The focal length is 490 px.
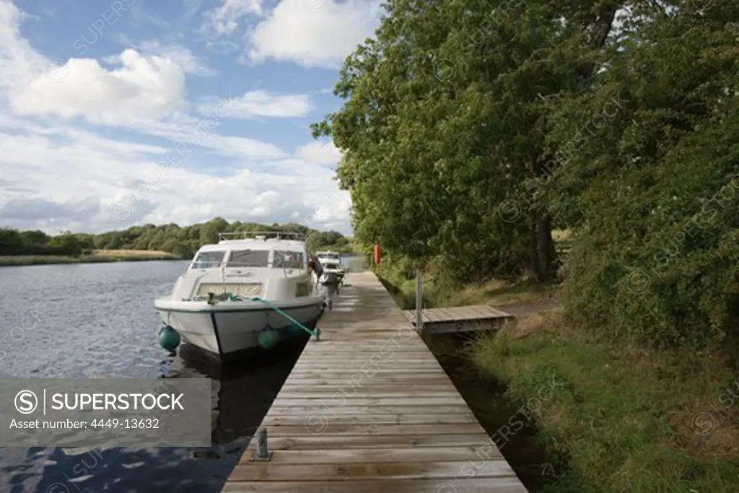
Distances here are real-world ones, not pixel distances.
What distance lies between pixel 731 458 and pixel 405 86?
1474 centimetres

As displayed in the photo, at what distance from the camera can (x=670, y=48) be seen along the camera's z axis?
6.81 meters

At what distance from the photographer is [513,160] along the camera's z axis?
13.6m

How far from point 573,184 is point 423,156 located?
6343 millimetres

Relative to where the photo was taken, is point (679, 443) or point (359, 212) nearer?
point (679, 443)

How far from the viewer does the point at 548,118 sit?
36.0 feet

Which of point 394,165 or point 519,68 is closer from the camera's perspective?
point 519,68

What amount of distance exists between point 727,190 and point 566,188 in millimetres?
3936

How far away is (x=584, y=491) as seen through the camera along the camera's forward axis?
529 centimetres

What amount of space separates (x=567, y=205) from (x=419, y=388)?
4171 mm

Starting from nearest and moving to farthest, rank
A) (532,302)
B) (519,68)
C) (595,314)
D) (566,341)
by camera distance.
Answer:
(595,314), (566,341), (519,68), (532,302)

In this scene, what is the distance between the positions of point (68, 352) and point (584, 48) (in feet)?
53.6

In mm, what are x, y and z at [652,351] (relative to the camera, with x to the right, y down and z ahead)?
(4268, 1587, 7344)

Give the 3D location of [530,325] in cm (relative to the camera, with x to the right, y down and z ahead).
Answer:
(374, 183, 1131)

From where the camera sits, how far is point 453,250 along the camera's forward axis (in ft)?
51.0

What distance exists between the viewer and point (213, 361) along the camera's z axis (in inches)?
494

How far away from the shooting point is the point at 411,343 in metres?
10.5

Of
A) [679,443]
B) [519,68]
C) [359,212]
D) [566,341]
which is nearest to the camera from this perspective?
[679,443]

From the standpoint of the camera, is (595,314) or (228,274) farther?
(228,274)

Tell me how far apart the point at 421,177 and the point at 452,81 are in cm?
302

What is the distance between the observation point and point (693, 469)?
194 inches

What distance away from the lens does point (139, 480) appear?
6.61 meters

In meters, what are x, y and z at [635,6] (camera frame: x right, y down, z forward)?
(5.33, -4.80, 9.77)
